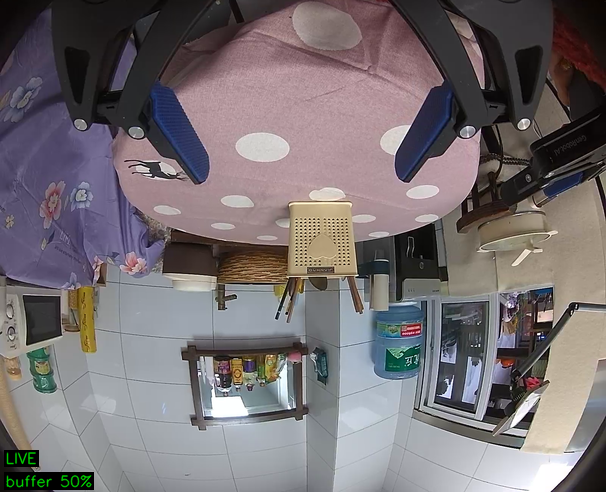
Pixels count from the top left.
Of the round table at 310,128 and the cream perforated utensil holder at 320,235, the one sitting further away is the cream perforated utensil holder.
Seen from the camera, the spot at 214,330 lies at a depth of 48.3 inches.
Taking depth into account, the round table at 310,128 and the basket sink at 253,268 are 30.9 inches apart.
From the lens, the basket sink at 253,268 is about 38.0 inches away.
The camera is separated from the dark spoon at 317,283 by 18.9 inches.
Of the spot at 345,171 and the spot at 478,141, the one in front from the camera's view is the spot at 478,141.
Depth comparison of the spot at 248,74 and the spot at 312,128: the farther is the spot at 312,128.
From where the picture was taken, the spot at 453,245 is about 40.4 inches away.
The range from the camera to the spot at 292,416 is 49.6 inches.
